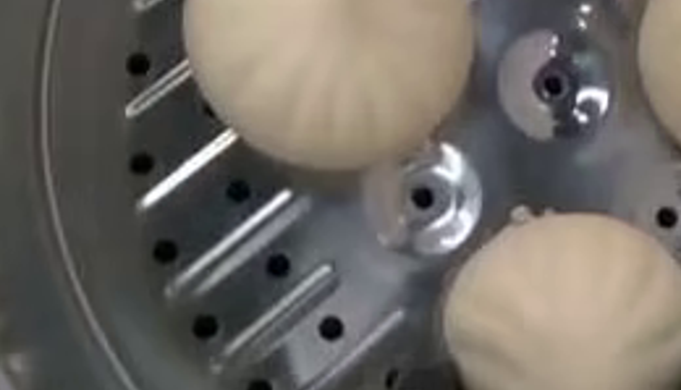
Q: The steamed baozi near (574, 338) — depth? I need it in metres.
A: Depth: 0.215 metres.
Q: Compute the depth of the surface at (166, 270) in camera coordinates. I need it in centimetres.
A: That's 26.0 centimetres.
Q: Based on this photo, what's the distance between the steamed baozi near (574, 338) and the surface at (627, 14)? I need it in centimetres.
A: Somewhere around 9.9 centimetres.
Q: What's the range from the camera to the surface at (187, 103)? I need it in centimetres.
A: Roughly 26.2 centimetres.
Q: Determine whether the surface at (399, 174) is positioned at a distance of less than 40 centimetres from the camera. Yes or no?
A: Yes.
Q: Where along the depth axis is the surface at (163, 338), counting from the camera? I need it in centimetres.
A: Roughly 25.6 centimetres.
